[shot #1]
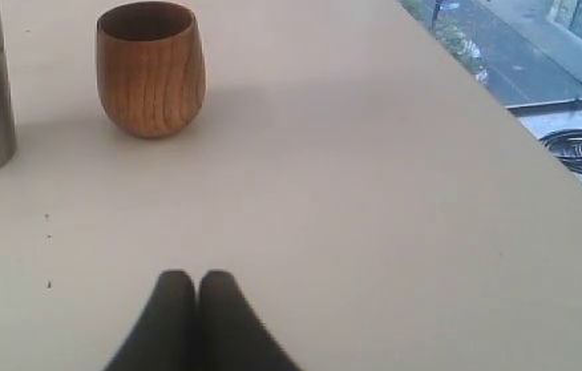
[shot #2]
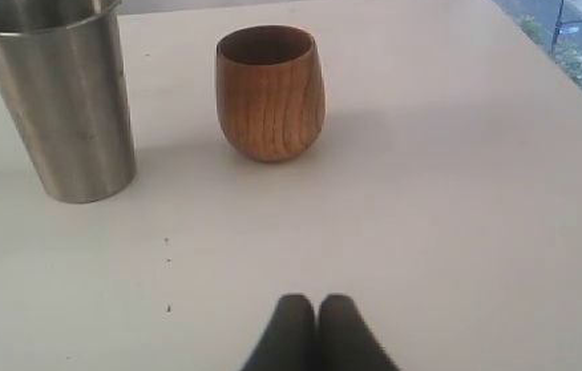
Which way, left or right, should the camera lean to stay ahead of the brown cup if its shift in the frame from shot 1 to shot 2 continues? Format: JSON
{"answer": "right"}
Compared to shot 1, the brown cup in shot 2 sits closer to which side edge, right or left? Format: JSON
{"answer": "right"}
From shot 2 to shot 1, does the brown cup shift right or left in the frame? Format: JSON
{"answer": "left"}
